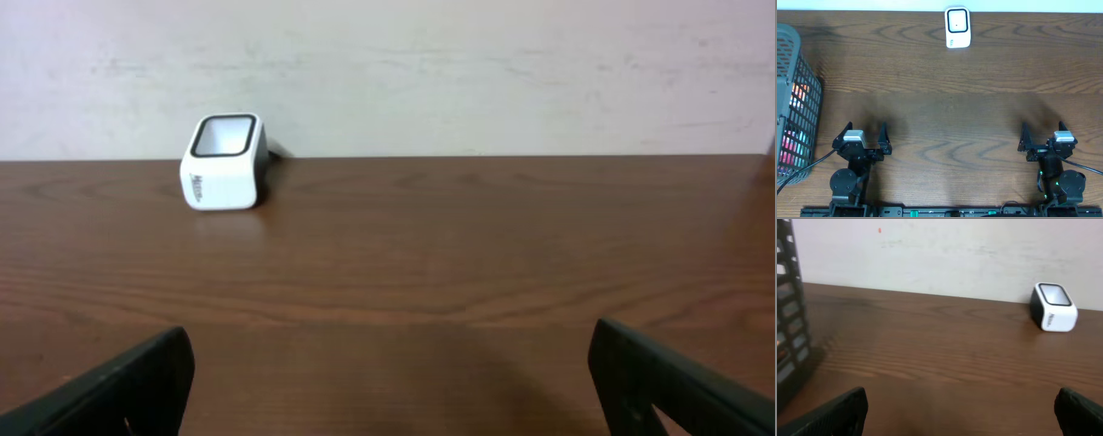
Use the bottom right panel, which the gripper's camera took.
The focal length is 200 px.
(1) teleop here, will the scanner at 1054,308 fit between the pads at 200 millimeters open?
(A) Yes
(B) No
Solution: A
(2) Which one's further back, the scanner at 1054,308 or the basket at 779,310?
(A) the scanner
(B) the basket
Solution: A
